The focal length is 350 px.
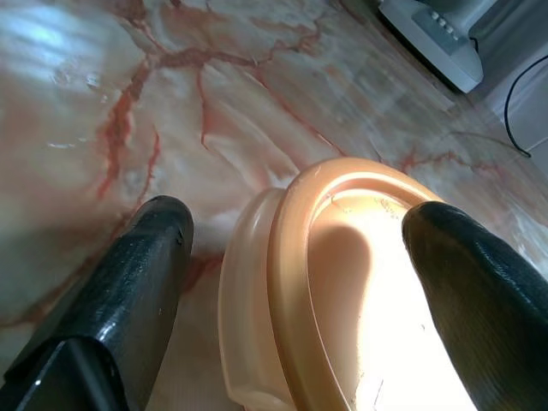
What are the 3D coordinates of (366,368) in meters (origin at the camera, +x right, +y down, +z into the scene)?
(0.026, 0.047, 0.100)

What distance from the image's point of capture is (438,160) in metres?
0.352

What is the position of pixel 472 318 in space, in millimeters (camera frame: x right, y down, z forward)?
(40, 23, 71)

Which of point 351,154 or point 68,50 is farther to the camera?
point 351,154

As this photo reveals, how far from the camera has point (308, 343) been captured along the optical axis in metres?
0.072

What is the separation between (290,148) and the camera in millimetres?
221

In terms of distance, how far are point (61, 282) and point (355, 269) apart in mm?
98

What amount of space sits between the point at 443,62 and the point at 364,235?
563mm

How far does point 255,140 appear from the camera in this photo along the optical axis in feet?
0.676

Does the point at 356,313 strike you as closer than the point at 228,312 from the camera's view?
No

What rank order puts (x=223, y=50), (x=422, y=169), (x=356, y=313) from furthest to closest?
(x=422, y=169) → (x=223, y=50) → (x=356, y=313)

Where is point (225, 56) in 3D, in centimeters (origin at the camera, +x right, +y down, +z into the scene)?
(-3.7, -10.5, 24.6)

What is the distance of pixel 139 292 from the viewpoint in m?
0.061

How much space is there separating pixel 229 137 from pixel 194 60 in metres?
0.067

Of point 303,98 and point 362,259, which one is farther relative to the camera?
point 303,98

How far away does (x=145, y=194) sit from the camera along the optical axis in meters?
0.146

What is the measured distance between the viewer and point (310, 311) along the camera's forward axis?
0.252 feet

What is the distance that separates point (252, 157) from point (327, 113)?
0.111 meters

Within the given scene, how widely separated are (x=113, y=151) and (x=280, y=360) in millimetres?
120

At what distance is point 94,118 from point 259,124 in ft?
0.314

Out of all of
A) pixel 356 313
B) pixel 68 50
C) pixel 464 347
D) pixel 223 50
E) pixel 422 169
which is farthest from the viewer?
pixel 422 169

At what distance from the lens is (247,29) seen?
0.956 ft

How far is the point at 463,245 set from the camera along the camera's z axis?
0.247 ft
